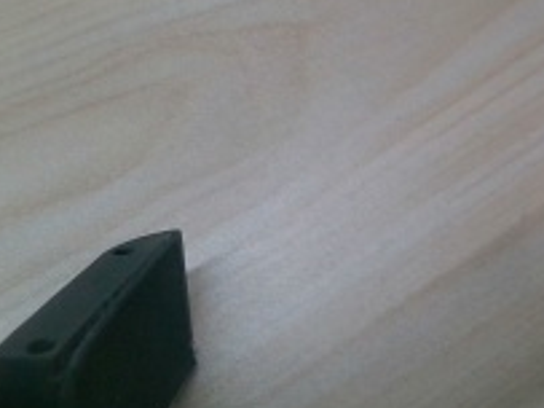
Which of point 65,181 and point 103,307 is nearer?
point 103,307

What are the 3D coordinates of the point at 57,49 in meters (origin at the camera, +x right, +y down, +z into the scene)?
(-0.043, -0.031, 0.127)

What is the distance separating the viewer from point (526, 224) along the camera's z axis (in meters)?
0.112

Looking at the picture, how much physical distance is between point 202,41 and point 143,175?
0.107ft

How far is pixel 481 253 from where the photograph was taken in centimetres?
11.0

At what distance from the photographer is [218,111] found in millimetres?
122

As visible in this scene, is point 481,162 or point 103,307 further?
point 481,162

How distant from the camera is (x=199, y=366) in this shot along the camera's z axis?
0.104 m

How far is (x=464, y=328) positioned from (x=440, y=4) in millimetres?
75

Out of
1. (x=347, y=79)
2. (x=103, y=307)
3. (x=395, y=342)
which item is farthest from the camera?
(x=347, y=79)

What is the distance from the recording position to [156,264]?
81 mm

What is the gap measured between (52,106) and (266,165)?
44 mm

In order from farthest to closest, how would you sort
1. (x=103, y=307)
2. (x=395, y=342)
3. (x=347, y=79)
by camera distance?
(x=347, y=79) → (x=395, y=342) → (x=103, y=307)

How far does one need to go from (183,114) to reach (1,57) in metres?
0.038

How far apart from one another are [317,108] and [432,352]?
5.4 centimetres

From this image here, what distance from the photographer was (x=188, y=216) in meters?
0.114

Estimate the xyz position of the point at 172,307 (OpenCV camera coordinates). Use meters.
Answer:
(-0.014, 0.015, 0.085)

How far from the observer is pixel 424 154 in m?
0.118

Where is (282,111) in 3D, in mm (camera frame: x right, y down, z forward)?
(3, -19, 122)

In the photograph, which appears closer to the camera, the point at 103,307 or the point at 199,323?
the point at 103,307

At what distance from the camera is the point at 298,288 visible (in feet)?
0.356

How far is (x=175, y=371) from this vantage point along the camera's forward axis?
0.308 feet
